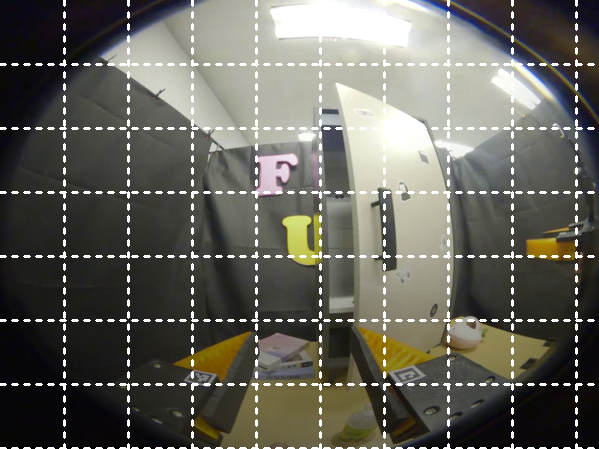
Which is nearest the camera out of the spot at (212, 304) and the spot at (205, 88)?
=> the spot at (212, 304)
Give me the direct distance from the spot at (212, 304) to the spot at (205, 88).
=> 287.4 centimetres
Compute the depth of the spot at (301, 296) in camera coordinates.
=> 104.8 centimetres
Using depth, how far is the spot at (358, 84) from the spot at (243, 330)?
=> 319.8 centimetres
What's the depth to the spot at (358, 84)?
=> 193.3 centimetres
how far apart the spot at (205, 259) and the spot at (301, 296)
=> 64.0 centimetres
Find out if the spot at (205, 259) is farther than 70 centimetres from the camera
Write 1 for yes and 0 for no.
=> 1
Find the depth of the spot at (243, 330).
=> 99.8 centimetres
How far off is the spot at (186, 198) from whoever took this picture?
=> 109.2 centimetres
